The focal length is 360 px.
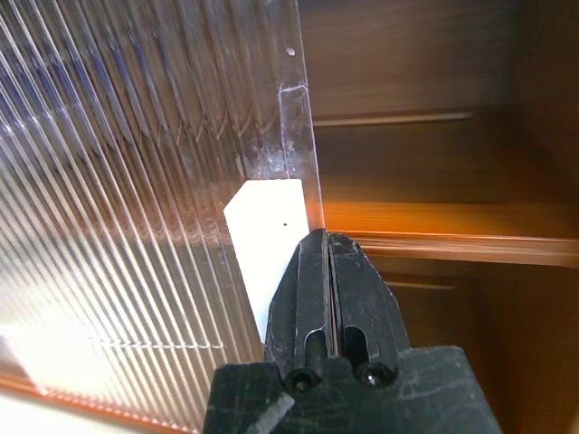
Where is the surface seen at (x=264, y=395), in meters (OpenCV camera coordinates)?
(-0.004, 0.033, 0.065)

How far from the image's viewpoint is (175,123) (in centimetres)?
15.1

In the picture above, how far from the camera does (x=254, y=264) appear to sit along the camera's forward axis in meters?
0.103

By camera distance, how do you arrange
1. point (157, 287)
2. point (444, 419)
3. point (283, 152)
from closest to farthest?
1. point (444, 419)
2. point (283, 152)
3. point (157, 287)

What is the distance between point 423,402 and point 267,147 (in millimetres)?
92

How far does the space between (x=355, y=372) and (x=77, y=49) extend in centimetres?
17.4

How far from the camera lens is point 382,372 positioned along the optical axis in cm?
6.7

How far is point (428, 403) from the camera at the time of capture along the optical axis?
6.1 centimetres

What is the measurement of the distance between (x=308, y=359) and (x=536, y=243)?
0.230 meters

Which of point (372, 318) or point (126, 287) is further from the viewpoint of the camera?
point (126, 287)

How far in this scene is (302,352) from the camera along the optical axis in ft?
0.234

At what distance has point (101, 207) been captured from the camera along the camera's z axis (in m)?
0.216

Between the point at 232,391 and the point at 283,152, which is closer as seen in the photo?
the point at 232,391

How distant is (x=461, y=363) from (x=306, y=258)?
0.043 metres

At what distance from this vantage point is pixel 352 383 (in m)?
0.065

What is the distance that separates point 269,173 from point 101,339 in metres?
0.260

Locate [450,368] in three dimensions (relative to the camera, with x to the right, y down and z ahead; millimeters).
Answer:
(31, 28, 65)

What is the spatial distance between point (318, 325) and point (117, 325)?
0.259 meters

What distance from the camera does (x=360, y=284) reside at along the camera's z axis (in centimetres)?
8.3

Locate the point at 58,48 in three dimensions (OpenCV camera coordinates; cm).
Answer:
(-10.3, -7.7, 16.0)

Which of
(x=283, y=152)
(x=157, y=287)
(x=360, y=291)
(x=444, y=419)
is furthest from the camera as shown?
(x=157, y=287)

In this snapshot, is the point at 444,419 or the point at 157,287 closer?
the point at 444,419

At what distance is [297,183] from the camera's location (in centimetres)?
12.4
